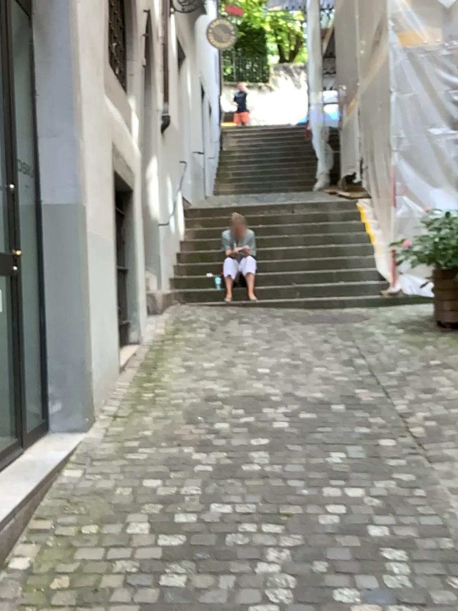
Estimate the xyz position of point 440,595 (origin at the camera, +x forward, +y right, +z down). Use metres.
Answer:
(2.73, 0.68, 0.94)

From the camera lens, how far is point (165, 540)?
316 cm

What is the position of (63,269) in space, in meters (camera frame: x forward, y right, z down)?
(4.74, -0.93, -0.21)

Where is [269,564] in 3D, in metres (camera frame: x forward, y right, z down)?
(2.95, 0.14, 0.90)

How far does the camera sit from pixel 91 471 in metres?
4.00

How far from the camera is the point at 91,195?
16.0 ft

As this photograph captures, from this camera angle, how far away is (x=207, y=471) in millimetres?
3953

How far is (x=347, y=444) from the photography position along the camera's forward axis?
4.31 meters

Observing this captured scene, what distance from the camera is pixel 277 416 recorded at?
16.0ft

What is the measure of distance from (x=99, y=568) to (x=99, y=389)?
1983mm

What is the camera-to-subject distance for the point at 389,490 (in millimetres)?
3636

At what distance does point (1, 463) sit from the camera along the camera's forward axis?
3.78 meters

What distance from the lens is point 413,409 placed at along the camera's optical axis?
4.91 m
